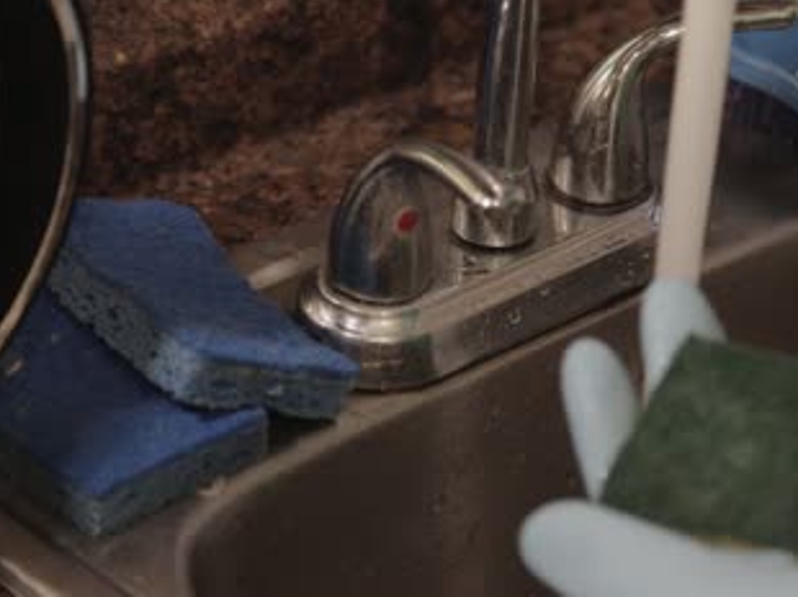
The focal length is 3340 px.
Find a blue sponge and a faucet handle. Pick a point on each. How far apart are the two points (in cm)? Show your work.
Blue sponge: pixel (191, 312), depth ≈ 102.4 cm
Faucet handle: pixel (619, 109), depth ≈ 111.8 cm
Offset in the image plane ≈ 14.7 cm
Depth offset = 111.8 - 102.4 = 9.4 cm
Straight-line distance = √(offset in the image plane² + depth offset²) = √(14.7² + 9.4²) = 17.4 cm
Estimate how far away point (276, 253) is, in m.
1.124
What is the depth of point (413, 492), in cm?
107.9
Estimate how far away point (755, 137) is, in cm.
123.1
